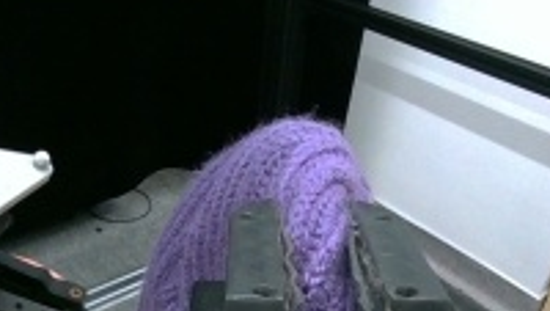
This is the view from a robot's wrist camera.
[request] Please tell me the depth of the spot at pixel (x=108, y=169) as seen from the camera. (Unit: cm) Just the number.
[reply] 165.5
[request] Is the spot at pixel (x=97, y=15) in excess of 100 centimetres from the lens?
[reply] Yes.
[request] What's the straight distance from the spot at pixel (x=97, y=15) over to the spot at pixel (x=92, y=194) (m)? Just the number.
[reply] 0.516
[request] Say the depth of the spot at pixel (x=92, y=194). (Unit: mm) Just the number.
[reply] 1673
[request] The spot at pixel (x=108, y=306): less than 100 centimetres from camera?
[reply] No.
